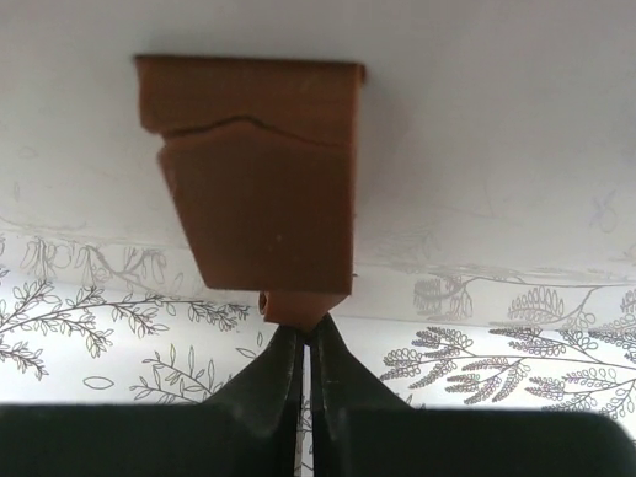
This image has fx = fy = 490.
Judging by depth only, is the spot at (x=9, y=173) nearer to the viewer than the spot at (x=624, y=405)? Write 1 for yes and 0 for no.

1

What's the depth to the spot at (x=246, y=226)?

The distance between the lens and the spot at (x=246, y=226) is 79 millimetres.

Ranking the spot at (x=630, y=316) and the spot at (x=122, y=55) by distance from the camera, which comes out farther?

Ranking the spot at (x=630, y=316) and the spot at (x=122, y=55) by depth, the farther comes out as the spot at (x=630, y=316).

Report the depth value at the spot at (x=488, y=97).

The z-distance from the camera to the spot at (x=488, y=97) is 77 millimetres.

